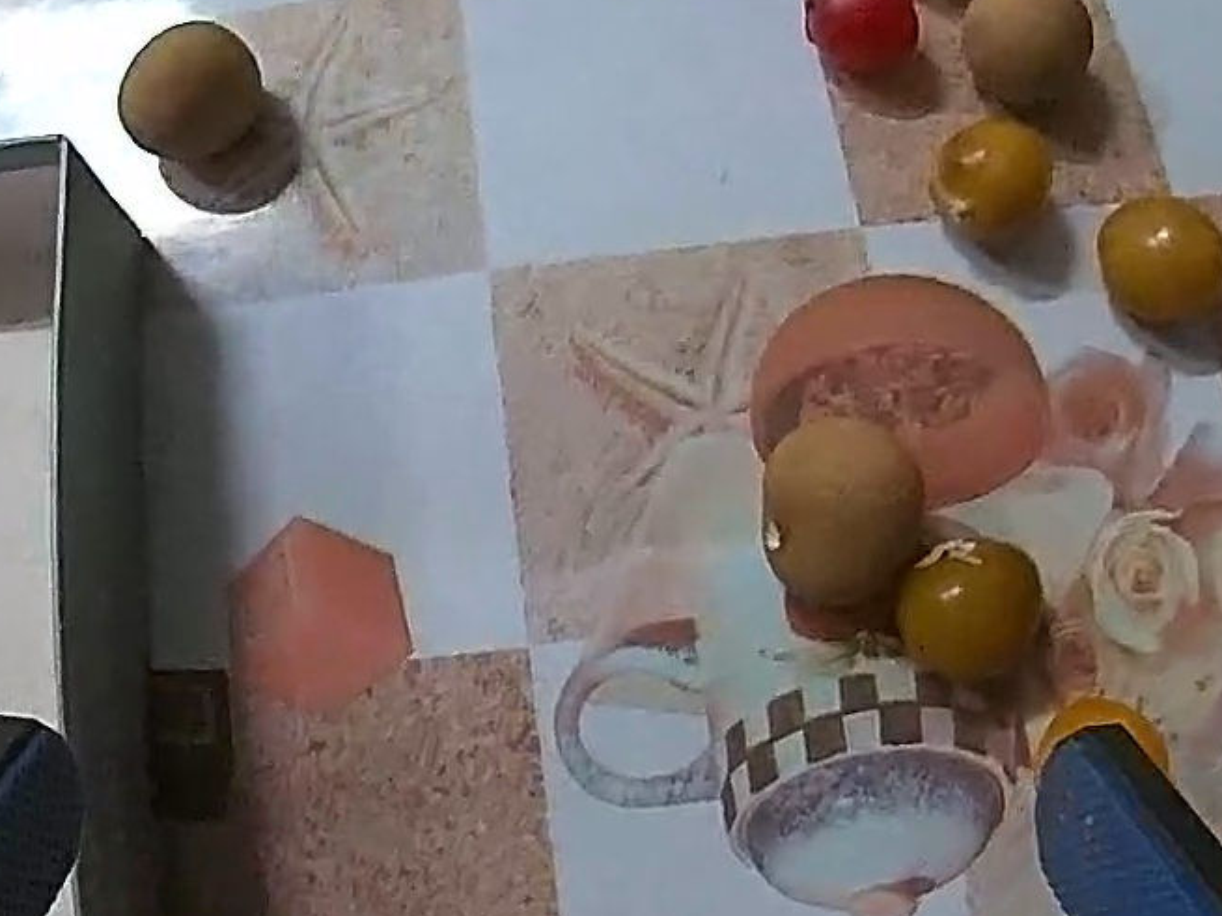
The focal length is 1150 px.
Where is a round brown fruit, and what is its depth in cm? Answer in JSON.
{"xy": [836, 489], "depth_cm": 16.5}
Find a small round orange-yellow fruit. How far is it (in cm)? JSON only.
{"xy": [1157, 245], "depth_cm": 17.9}
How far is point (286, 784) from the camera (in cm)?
17.7
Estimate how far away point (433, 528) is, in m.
0.188
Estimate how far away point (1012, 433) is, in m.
0.188
